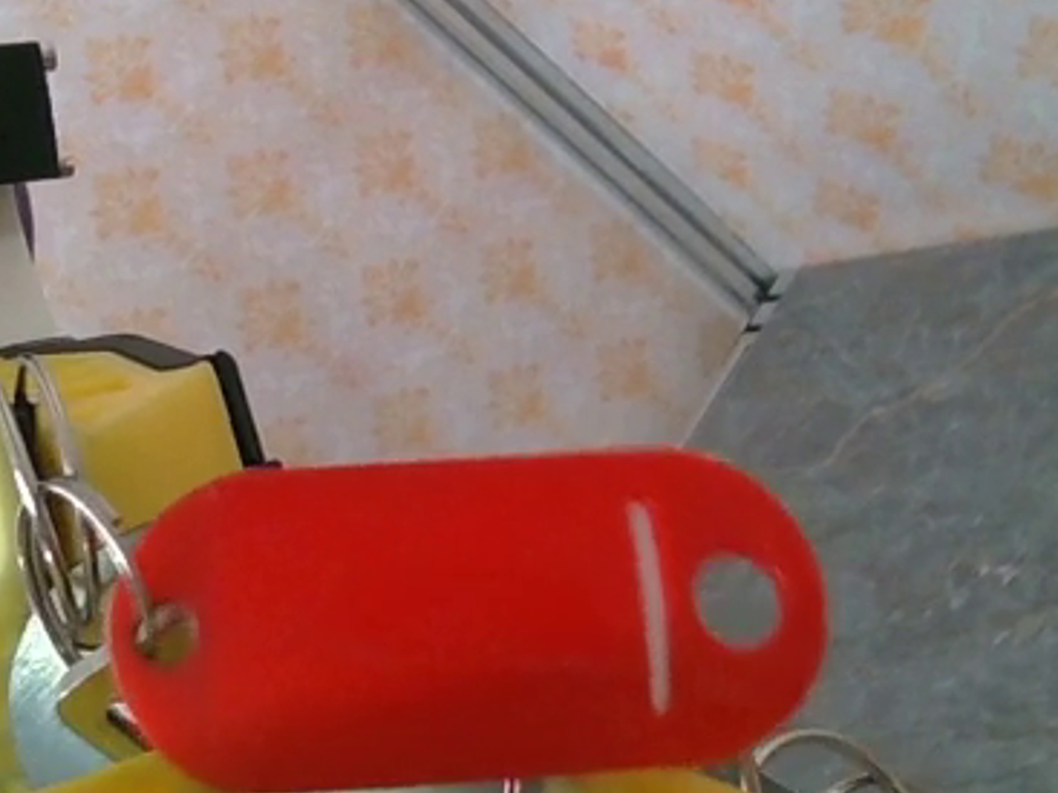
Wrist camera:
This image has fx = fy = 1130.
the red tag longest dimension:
4.6 centimetres
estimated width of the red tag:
2.1 centimetres
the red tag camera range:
6.9 centimetres
